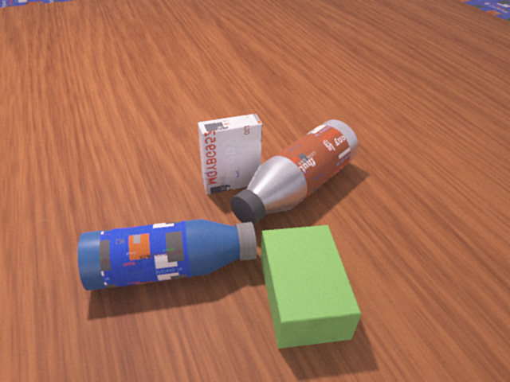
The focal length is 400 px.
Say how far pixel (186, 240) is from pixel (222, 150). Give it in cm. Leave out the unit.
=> 10.3
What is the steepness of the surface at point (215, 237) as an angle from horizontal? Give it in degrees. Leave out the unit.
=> 29
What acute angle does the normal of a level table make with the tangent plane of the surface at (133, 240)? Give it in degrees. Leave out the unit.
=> 79
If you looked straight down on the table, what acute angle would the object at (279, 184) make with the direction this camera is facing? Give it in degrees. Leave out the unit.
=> 41
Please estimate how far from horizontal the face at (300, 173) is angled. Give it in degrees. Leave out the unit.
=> 43
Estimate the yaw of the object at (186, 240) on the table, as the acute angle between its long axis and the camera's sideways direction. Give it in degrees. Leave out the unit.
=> 11
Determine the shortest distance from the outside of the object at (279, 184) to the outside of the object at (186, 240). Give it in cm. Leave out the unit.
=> 0.7
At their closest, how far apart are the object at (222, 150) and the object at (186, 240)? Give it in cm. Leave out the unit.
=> 6.2
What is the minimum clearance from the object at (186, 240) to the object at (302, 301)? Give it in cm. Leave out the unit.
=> 0.6
